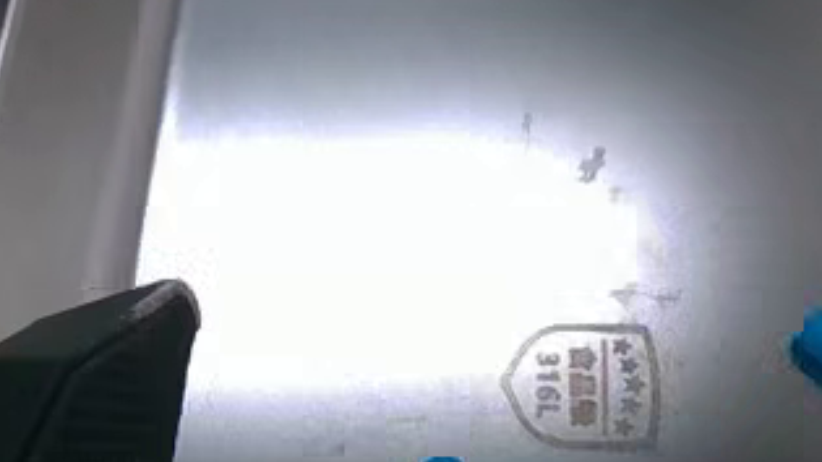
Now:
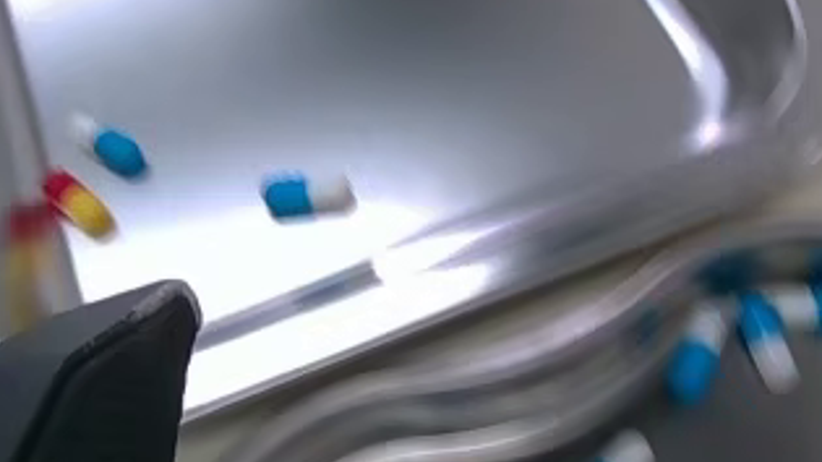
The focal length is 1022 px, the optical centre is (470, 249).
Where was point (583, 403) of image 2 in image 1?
out of view
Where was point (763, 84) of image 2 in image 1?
out of view
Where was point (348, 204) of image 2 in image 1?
out of view
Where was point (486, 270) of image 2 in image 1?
out of view
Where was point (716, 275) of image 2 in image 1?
out of view
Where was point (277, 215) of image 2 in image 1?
out of view
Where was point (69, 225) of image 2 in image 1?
out of view
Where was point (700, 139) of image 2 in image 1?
out of view
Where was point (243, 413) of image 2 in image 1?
out of view
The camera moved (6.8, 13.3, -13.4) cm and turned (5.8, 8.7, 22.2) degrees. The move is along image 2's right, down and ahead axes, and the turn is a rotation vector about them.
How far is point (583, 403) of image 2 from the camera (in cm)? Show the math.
Same point in image 1: out of view, so can't triangulate
Estimated depth: about 20.3 cm
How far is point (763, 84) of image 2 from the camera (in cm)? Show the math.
Same point in image 1: out of view, so can't triangulate
Estimated depth: about 24.2 cm
